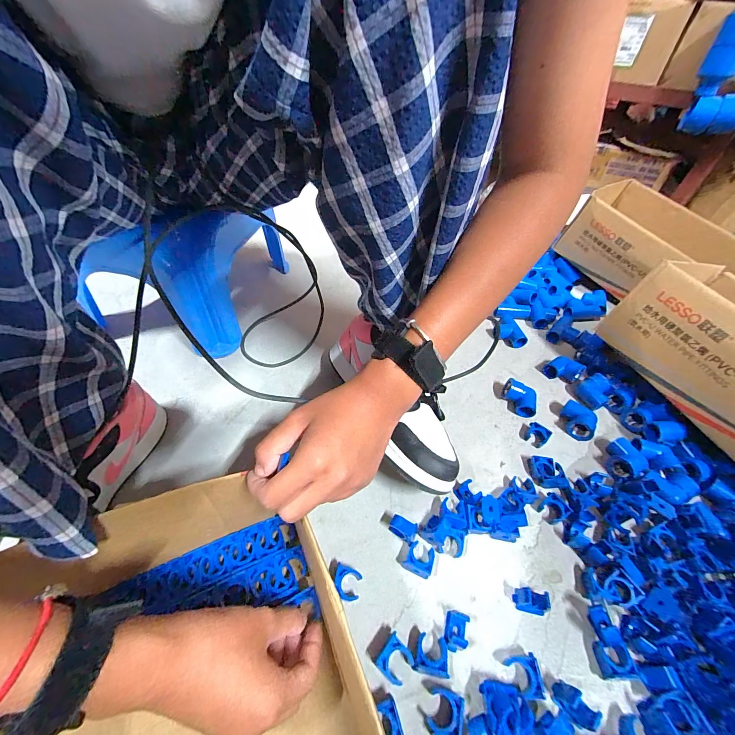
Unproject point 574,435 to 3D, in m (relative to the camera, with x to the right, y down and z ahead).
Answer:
(0.286, 0.095, 0.448)

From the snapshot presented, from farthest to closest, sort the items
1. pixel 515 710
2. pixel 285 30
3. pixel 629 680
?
pixel 629 680 → pixel 515 710 → pixel 285 30

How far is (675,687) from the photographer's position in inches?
10.47

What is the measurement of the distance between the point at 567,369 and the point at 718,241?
0.530 metres

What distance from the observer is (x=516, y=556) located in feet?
1.136

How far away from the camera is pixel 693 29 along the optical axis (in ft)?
1.986

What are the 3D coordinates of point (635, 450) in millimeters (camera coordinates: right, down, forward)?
(340, 106, 411)

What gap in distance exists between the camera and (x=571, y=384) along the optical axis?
1.675 feet

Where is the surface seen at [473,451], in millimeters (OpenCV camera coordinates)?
(140, 111, 427)

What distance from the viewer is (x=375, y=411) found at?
0.835 feet

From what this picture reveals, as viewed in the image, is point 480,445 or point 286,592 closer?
point 286,592

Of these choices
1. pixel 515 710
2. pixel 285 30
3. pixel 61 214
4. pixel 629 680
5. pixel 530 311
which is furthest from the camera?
pixel 530 311

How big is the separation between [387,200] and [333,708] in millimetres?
390

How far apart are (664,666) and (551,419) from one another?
0.264 metres

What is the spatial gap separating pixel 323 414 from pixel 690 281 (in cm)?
49.4

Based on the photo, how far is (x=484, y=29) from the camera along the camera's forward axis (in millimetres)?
161

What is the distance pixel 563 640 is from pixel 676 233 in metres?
0.850

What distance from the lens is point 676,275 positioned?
41.3 centimetres

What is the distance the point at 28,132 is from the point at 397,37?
7.07 inches

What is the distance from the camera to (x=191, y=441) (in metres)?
0.406

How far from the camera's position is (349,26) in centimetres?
15.7

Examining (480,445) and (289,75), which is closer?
(289,75)

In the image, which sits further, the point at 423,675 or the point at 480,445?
the point at 480,445
